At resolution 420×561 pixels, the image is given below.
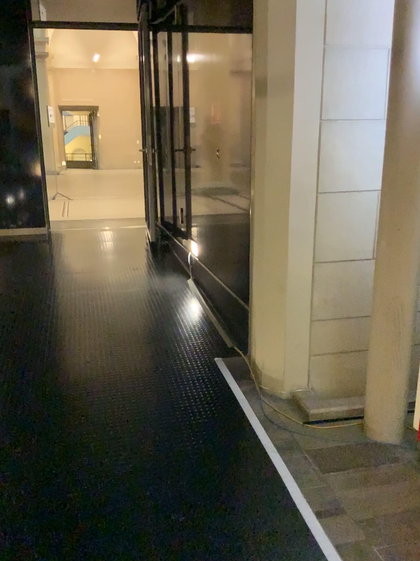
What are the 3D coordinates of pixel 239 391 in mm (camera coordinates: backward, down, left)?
(-3150, 650, -172)

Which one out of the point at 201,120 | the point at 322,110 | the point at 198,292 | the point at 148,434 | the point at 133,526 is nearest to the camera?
the point at 133,526

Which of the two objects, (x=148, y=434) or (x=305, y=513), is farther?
(x=148, y=434)

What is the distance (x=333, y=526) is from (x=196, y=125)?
9.88 ft

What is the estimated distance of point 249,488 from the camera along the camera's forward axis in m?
2.33

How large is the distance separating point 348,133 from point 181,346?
68.5 inches

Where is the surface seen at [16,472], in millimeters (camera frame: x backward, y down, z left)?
(-2409, 868, 875)

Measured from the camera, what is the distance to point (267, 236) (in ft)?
10.3

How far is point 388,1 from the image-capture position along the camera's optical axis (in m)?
2.91

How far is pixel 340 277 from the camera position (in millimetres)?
3242

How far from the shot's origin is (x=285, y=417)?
313 centimetres

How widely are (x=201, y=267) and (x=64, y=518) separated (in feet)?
9.57

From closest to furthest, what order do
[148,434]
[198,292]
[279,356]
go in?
[148,434] → [279,356] → [198,292]

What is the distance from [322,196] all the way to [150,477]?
5.82 ft

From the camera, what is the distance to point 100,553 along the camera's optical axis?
199cm

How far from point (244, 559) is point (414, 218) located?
163 cm

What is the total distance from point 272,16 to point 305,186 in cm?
91

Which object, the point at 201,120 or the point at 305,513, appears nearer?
the point at 305,513

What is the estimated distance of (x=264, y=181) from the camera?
10.1 ft

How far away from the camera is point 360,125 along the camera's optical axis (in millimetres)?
3038

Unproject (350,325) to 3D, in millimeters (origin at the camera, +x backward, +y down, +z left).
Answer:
(-3346, 280, -872)

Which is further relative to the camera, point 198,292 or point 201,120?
point 198,292

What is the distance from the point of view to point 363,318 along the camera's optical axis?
11.0ft
